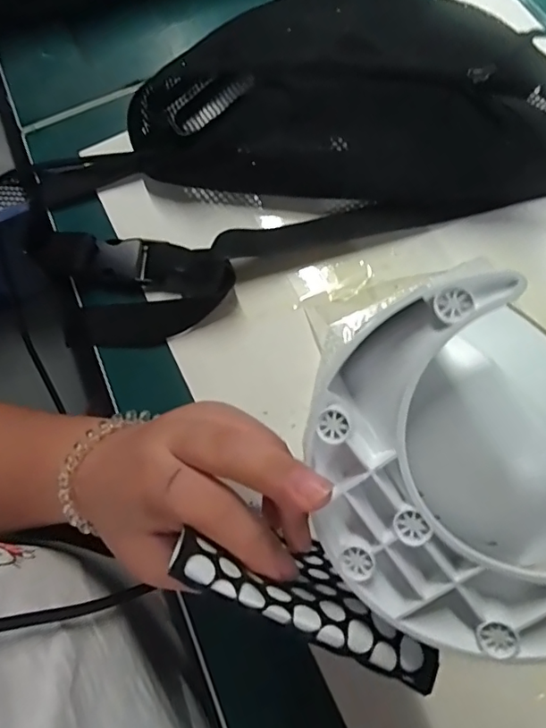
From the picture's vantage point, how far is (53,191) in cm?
35.1

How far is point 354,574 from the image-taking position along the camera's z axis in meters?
0.19

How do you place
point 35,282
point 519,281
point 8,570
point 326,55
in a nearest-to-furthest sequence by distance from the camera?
point 519,281 → point 8,570 → point 326,55 → point 35,282

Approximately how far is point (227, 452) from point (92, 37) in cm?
37.1

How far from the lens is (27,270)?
1.00m

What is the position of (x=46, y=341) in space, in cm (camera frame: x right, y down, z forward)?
(-48.6, -5.6, 114.4)

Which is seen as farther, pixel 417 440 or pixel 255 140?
pixel 255 140

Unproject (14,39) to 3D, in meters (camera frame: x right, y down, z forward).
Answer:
(-0.209, -0.263, 0.395)

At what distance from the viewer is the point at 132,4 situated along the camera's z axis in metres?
0.39

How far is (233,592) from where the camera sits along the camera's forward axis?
0.622 ft

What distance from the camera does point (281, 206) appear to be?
0.34 m

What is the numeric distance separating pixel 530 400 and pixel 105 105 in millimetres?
351

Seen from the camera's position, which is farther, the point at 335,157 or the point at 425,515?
the point at 335,157

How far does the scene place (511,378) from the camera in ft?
0.63

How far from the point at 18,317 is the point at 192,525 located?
40.59 inches

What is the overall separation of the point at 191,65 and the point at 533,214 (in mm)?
247

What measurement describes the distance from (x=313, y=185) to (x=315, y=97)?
2.14 inches

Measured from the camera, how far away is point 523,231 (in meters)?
0.33

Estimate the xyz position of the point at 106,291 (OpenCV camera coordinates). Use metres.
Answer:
(-0.104, -0.047, 0.328)

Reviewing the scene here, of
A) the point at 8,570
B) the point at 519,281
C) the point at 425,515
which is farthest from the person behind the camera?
the point at 8,570

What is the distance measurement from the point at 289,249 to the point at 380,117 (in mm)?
98

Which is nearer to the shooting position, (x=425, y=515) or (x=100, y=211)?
(x=425, y=515)

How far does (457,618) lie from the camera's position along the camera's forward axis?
7.36 inches
